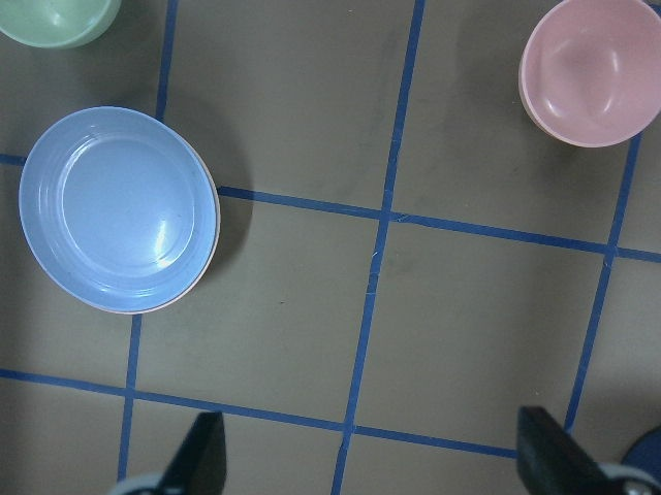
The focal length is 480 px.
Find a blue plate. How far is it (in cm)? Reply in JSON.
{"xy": [118, 198], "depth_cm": 49.9}
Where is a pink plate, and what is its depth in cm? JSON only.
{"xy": [591, 61], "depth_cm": 46.5}
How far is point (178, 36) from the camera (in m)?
0.49
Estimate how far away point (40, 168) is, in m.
0.48
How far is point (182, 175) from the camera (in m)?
0.49
